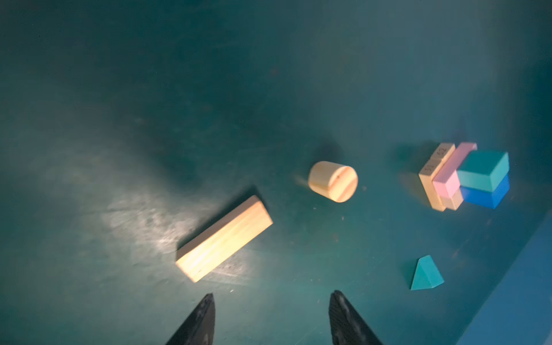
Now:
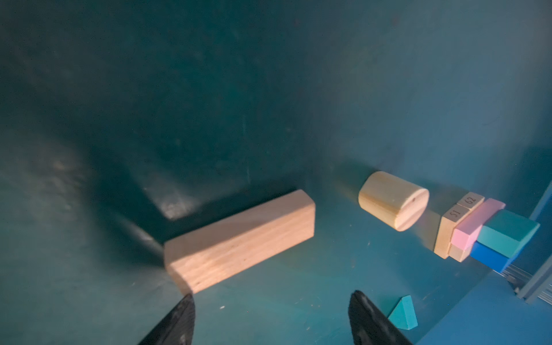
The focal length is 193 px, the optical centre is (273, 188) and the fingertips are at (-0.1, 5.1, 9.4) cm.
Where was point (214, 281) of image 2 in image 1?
[210, 268]
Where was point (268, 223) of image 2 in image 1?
[230, 222]
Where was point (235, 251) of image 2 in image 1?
[216, 245]
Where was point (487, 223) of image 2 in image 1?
[460, 167]
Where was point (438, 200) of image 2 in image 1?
[413, 160]
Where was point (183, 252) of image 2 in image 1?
[183, 253]
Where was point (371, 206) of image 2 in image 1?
[317, 188]
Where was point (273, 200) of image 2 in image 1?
[235, 207]
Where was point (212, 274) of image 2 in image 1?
[207, 264]
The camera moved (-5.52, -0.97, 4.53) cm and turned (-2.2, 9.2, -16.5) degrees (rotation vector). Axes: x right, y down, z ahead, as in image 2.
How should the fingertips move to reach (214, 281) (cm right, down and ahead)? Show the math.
In image 1: (210, 268)
Lens distortion: small
With the camera's turn undone = (210, 268) rotated by (2.2, -9.2, 16.5) degrees = (154, 238)
Parallax in x = 154 - 214 = -60 px
Pixels from centre = 154 - 273 = -119 px
Depth = (focal length · move right - pixels from centre · move ahead) / parallax = (193 · (-5.52) - (-119) · 4.53) / (-60) = (-1065.36 - (-539.07)) / (-60) = -526.29 / (-60) = 8.8 cm
Right of the camera ≈ -2.7 cm
Down from the camera ≈ 4.0 cm
Offset = (right, down, depth) - fingertips = (-2.7, 4.0, 8.8) - (-0.1, 5.1, 9.4) = (-2.6, -1.1, -0.6) cm
Between the fingers? maybe
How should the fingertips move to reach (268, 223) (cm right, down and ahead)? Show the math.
In image 1: (230, 222)
Lens distortion: small
With the camera's turn undone = (230, 222) rotated by (2.2, -9.2, 16.5) degrees = (189, 197)
Parallax in x = 189 - 268 = -79 px
Pixels from centre = 189 - 273 = -84 px
Depth = (focal length · move right - pixels from centre · move ahead) / parallax = (193 · (-5.52) - (-84) · 4.53) / (-79) = (-1065.36 - (-380.52)) / (-79) = -684.84 / (-79) = 8.7 cm
Right of the camera = (x - centre x) · depth / focal length = (268 - 273) · 8.7 / 193 = -0.2 cm
Down from the camera = (y - centre y) · depth / focal length = (223 - 188) · 8.7 / 193 = 1.6 cm
Offset = (right, down, depth) - fingertips = (-0.2, 1.6, 8.7) - (-0.1, 5.1, 9.4) = (-0.1, -3.5, -0.7) cm
Between the fingers? no
